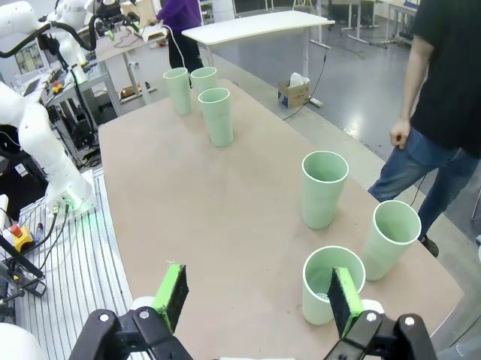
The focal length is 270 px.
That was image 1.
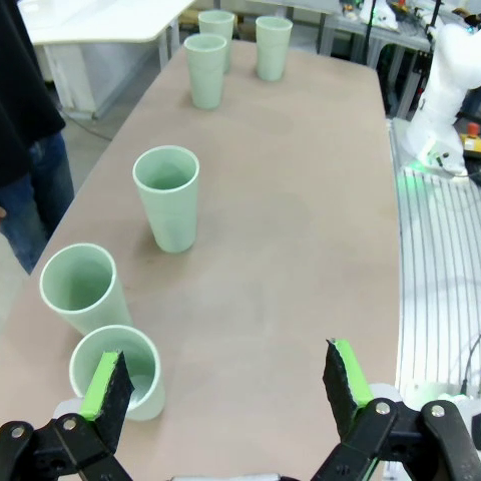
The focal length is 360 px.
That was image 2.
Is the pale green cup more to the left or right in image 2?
left
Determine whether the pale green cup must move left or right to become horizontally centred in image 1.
left
